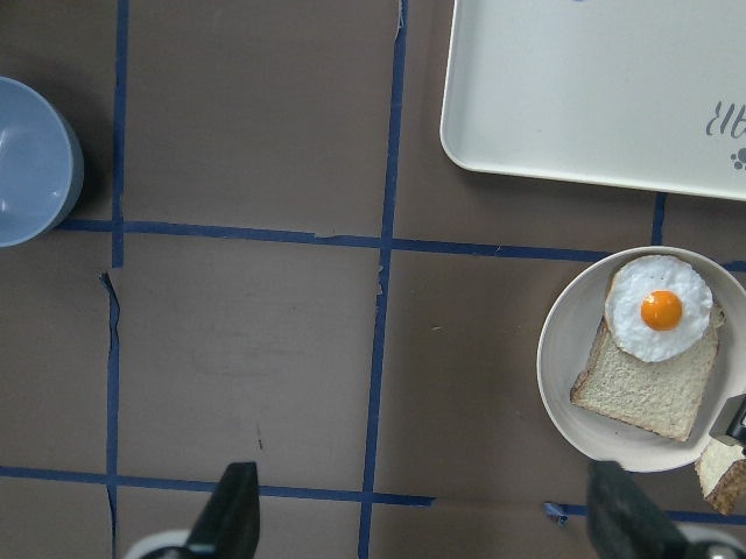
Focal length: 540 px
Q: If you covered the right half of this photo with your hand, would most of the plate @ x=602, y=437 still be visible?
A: no
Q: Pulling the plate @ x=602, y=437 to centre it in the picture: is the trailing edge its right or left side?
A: right
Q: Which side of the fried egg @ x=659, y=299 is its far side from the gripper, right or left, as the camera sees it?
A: right
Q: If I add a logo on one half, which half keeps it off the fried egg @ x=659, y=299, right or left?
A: left
